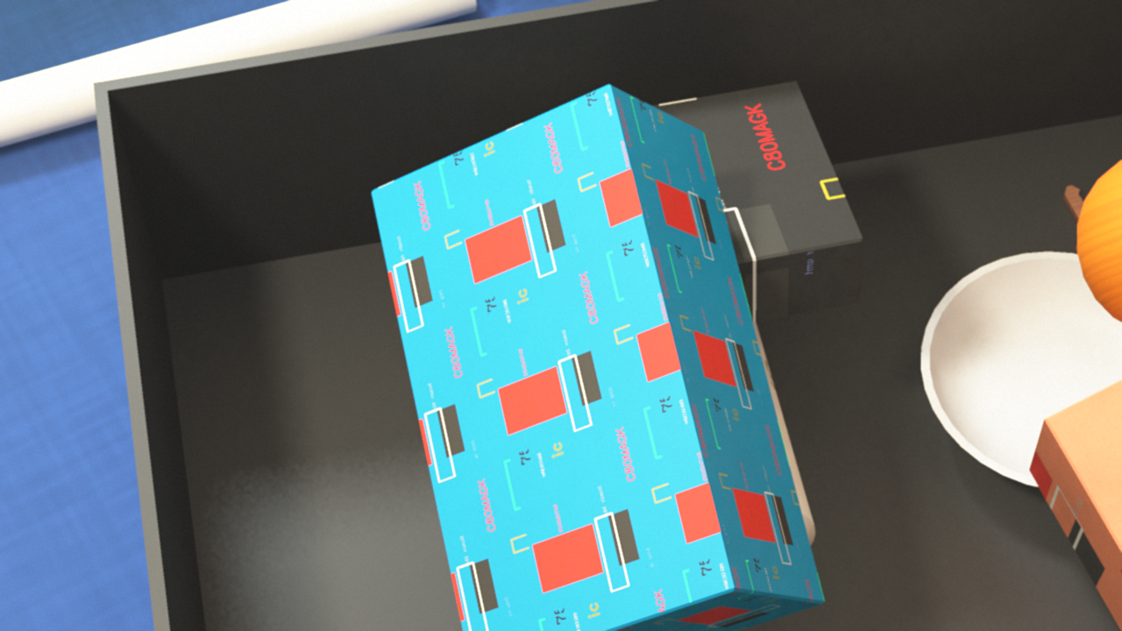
> Find which of the box seen at (592, 380) and pixel (179, 45) lies farther from the camera. Return JSON.
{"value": "pixel (179, 45)"}
> Taking 50 cm as the threshold, is the bowl seen at (1017, 355) beyond it from the camera? Return JSON.
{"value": true}
> Please give distance of the bowl seen at (1017, 355) from the box seen at (592, 380). (Unit: centimetres) Return JSON.
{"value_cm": 22.8}
> Depth to pixel (428, 508), please. (Unit: centimetres) Return JSON.
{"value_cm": 85.9}
> camera to pixel (384, 173) distance pls
(Unit: centimetres) Return JSON.
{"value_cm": 88.8}
> Need depth of pixel (95, 94) from the camera. (Unit: centimetres) Return JSON.
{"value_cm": 81.7}
> Need depth of pixel (304, 133) from the camera. (Unit: centimetres) Return JSON.
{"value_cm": 85.8}
